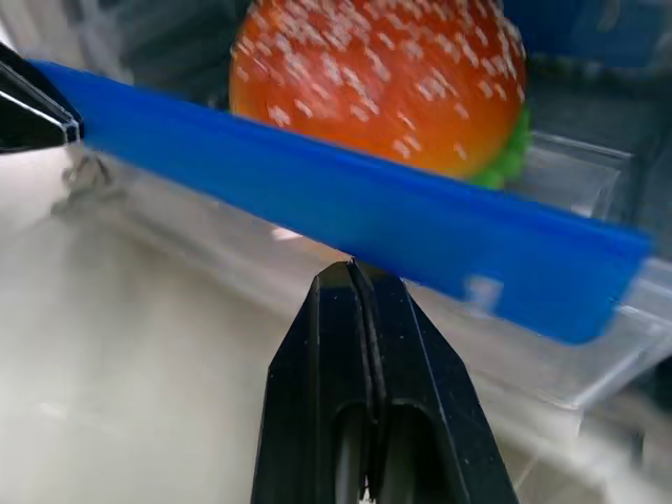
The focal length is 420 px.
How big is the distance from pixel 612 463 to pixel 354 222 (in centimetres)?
10.2

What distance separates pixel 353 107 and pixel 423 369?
0.086 m

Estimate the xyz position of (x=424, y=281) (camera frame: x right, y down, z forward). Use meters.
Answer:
(0.019, 0.006, 0.084)

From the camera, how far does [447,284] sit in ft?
0.268

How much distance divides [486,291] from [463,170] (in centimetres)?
6.1

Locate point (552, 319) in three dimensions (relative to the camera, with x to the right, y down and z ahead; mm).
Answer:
(41, 13, 74)

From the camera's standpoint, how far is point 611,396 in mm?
116

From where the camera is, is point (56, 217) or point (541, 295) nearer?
point (541, 295)

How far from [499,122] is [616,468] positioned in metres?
0.106

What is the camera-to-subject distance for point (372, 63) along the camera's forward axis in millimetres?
120

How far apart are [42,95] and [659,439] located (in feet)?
0.617

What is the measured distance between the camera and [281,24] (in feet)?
0.414

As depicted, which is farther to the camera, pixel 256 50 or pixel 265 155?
pixel 256 50

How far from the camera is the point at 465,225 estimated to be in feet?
0.243

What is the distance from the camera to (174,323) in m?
0.182

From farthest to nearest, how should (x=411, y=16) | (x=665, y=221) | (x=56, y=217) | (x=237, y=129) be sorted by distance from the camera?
1. (x=56, y=217)
2. (x=665, y=221)
3. (x=411, y=16)
4. (x=237, y=129)

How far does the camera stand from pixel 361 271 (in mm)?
83

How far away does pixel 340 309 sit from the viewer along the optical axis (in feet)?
0.237

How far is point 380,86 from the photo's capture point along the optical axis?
122 millimetres

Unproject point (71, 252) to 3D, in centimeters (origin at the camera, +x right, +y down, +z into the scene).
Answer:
(-13.6, 0.1, 21.7)

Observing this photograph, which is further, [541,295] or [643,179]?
[643,179]

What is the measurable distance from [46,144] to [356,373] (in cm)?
10.3

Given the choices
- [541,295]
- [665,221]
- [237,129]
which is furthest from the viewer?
[665,221]
